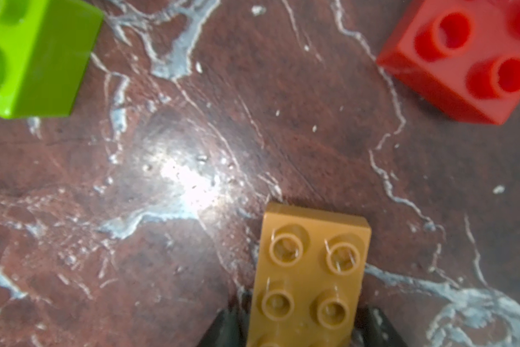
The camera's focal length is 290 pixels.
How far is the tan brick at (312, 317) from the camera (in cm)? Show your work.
Physical span ≈ 3.1 cm
Opposite edges: (251, 307), (353, 324)
Span in the image = √((353 − 251)² + (324 − 307)²) = 103 px
Distance = focal length × physical span / span in the image = 290 × 3.1 / 103 = 8.7 cm
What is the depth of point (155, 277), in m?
0.10
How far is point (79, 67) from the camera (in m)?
0.08
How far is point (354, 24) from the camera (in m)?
0.08
